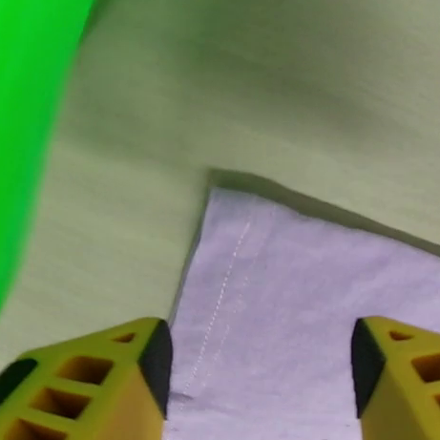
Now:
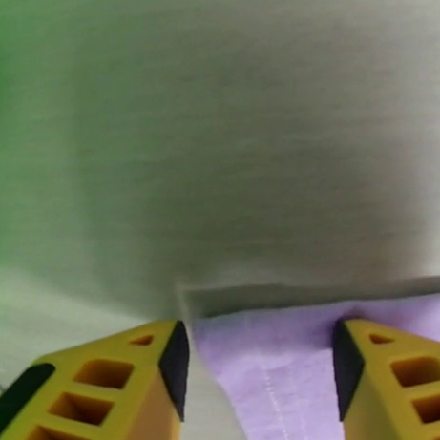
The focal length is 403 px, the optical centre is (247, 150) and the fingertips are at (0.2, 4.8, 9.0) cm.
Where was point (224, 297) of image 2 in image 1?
[236, 177]
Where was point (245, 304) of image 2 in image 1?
[250, 190]
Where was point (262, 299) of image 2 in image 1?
[263, 188]
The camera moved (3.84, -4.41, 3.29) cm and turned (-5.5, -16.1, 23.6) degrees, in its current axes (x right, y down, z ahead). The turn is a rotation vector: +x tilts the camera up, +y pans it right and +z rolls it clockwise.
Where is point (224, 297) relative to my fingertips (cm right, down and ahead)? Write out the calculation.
In image 1: (236, 177)
Lens distortion: small
Without the rotation = (236, 177) rotated by (5.5, 16.1, -23.6) degrees = (352, 118)
Disparity in y = 118 - 297 = -179 px
Pixels from centre = 118 - 150 = -32 px
Depth = (focal length · move down - pixels from centre · move ahead) / disparity = (403 · (-4.41) - (-32) · 3.29) / (-179) = (-1777.23 - (-105.28)) / (-179) = -1671.95 / (-179) = 9.3 cm
Right of the camera ≈ -0.6 cm
Down from the camera ≈ 3.6 cm
Offset = (right, down, depth) - fingertips = (-0.6, 3.6, 9.3) - (0.2, 4.8, 9.0) = (-0.8, -1.2, 0.3) cm
Between the fingers? maybe
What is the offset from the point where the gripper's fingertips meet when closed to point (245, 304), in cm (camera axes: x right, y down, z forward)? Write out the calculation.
In image 1: (250, 190)
Lens distortion: small
Without the rotation = (250, 190) rotated by (5.5, 16.1, -23.6) degrees = (372, 124)
Disparity in y = 124 - 304 = -180 px
Pixels from centre = 124 - 150 = -26 px
Depth = (focal length · move down - pixels from centre · move ahead) / disparity = (403 · (-4.41) - (-26) · 3.29) / (-180) = (-1777.23 - (-85.54)) / (-180) = -1691.69 / (-180) = 9.4 cm
Right of the camera ≈ 0.0 cm
Down from the camera ≈ 3.8 cm
Offset = (right, down, depth) - fingertips = (0.0, 3.8, 9.4) - (0.2, 4.8, 9.0) = (-0.2, -1.0, 0.4) cm
Between the fingers? maybe
